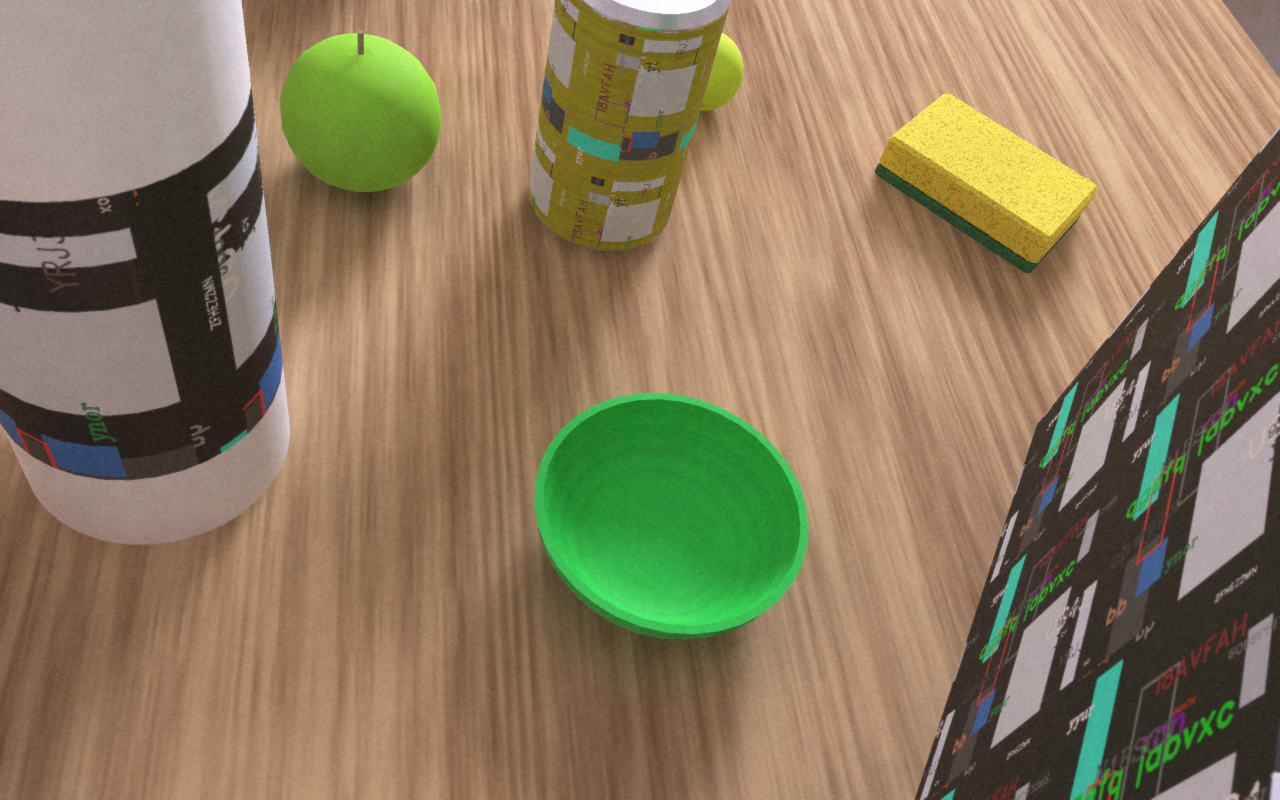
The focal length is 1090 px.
- further back: the bowl seen at (670, 515) or point (219, 178): The bowl seen at (670, 515).
- nearest to cam (point (947, 732)|the sponge seen at (985, 181)): Point (947, 732).
- point (264, 248) depth (from camera): 315 mm.
- point (12, 63) depth value: 215 mm.
- point (77, 241) range from camera: 254 mm.
- distance from camera to point (119, 353): 287 mm.
